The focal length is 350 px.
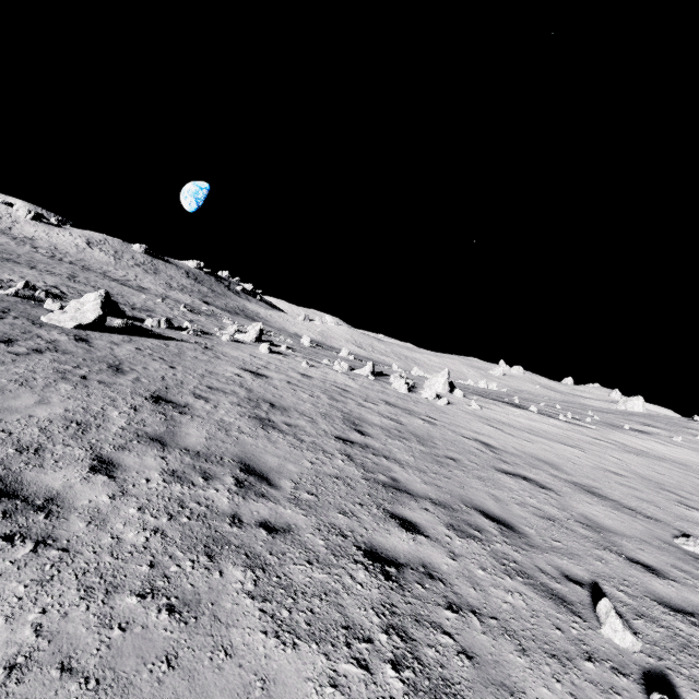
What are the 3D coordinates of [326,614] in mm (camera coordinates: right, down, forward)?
(-207, 2337, 3084)

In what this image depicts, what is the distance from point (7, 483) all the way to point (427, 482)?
6.15m

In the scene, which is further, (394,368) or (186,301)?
(186,301)

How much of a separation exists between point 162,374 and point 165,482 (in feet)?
19.7

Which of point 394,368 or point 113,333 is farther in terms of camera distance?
point 394,368

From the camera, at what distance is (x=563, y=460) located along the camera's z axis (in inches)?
451

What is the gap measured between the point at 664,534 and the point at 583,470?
3.70 meters

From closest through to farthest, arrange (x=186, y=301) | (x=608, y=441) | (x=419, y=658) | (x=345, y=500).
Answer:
1. (x=419, y=658)
2. (x=345, y=500)
3. (x=608, y=441)
4. (x=186, y=301)

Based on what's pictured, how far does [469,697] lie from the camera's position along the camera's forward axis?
8.77 feet

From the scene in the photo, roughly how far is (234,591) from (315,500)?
79.3 inches

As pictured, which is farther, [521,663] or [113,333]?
[113,333]

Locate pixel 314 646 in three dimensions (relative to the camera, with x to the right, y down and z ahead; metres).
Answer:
(-0.28, 2.33, 2.75)

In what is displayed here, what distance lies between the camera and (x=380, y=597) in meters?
3.46

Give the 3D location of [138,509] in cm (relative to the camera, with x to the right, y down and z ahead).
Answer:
(-230, 174, 380)

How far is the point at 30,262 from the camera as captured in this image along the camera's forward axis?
33438 millimetres

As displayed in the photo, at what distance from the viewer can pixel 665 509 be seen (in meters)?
8.97

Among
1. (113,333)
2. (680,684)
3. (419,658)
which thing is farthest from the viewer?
(113,333)

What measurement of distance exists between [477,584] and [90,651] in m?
3.73

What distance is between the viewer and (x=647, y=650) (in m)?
3.71

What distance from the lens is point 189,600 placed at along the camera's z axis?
2857 mm

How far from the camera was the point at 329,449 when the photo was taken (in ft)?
23.8

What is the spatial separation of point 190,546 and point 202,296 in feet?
250

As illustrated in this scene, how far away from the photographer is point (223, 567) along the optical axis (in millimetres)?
3305
